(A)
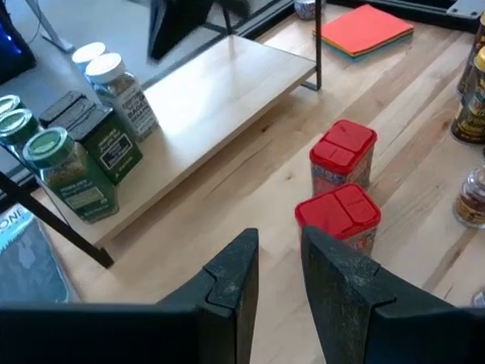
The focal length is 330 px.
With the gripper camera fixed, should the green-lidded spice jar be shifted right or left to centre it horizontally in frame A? right
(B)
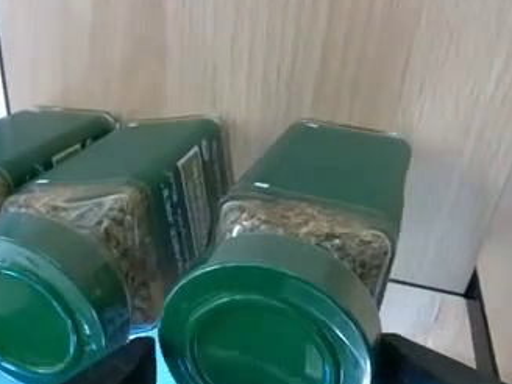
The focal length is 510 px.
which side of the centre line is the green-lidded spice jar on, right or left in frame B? left
